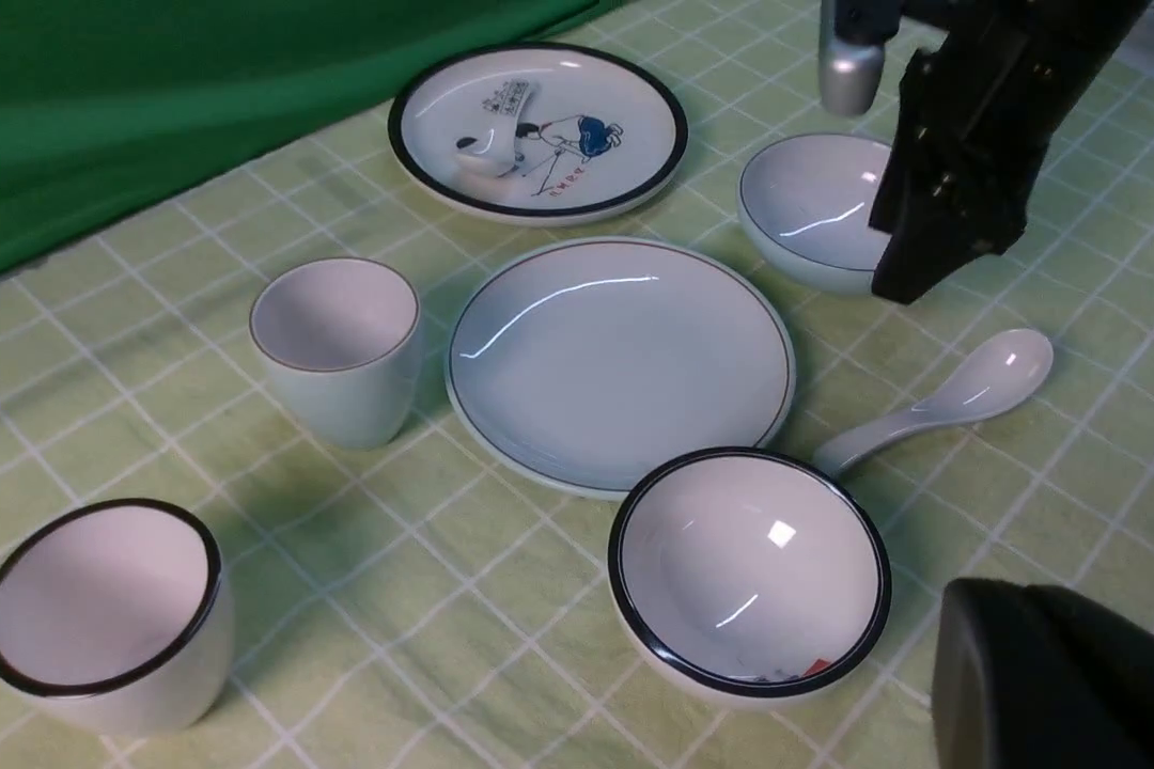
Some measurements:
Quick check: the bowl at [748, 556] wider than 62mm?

Yes.

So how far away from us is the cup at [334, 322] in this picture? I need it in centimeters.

The cup at [334, 322] lies at roughly 45.8cm from the camera.

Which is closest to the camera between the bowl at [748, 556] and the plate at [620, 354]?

Of the bowl at [748, 556] and the plate at [620, 354], the lower depth value goes to the bowl.

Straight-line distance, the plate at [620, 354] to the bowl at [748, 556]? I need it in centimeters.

The 3D distance between the plate at [620, 354] and the bowl at [748, 556] comes to 14.7cm.

